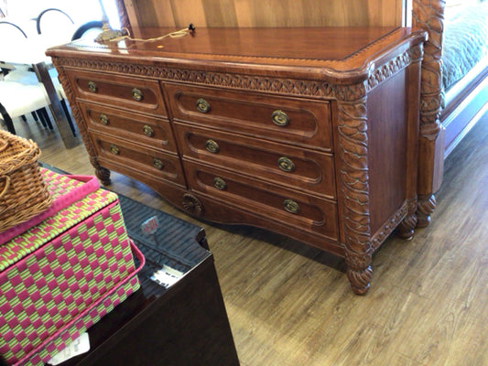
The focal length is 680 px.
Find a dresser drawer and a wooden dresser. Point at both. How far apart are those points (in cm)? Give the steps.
Dresser drawer: pixel (254, 114), depth ≈ 249.2 cm
Wooden dresser: pixel (262, 128), depth ≈ 249.3 cm
Offset in the image plane ≈ 5.8 cm
Depth offset = 249.3 − 249.2 = 0.1 cm
Straight-line distance = √(offset in the image plane² + depth offset²) = √(5.8² + 0.1²) = 5.8 cm
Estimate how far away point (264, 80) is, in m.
2.360
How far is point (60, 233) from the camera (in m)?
1.712
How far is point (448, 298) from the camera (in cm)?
250.6
